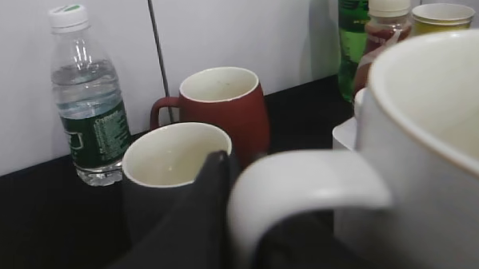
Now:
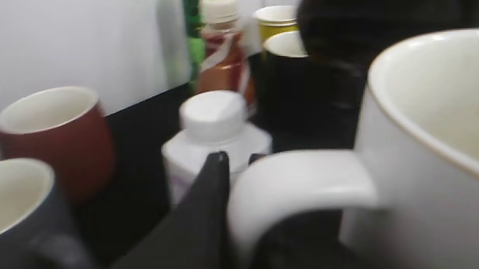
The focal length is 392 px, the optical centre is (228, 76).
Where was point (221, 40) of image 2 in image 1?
[389, 35]
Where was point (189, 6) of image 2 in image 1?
[346, 0]
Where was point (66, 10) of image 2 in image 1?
[234, 0]
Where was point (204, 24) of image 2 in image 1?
[367, 18]
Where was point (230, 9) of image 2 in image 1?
[401, 4]
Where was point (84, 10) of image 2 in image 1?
[248, 0]
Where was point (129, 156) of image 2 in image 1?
[279, 137]
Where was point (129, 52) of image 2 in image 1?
[282, 41]
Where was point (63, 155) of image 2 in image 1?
[230, 125]
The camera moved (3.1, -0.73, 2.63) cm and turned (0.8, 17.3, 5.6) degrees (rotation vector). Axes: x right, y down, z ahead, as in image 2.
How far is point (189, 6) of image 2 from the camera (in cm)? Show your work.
Match in image 1: (346, 0)
Lens distortion: small
Corrected for the turn = (346, 0) rotated by (-0.8, -17.3, -5.6) degrees = (217, 4)
Parallax in x = 217 - 189 = 28 px
Pixels from centre = 217 - 228 = -11 px
Depth = (focal length * move right - pixels from centre * move ahead) / parallax = (392 * 3.1 - (-11) * 2.63) / 28 = (1215.2 - (-28.93)) / 28 = 1244.13 / 28 = 44.4 cm
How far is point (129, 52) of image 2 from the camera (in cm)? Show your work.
Match in image 1: (282, 41)
Lens distortion: small
Corrected for the turn = (282, 41) rotated by (-0.8, -17.3, -5.6) degrees = (159, 47)
Parallax in x = 159 - 129 = 30 px
Pixels from centre = 159 - 228 = -69 px
Depth = (focal length * move right - pixels from centre * move ahead) / parallax = (392 * 3.1 - (-69) * 2.63) / 30 = (1215.2 - (-181.47)) / 30 = 1396.67 / 30 = 46.6 cm
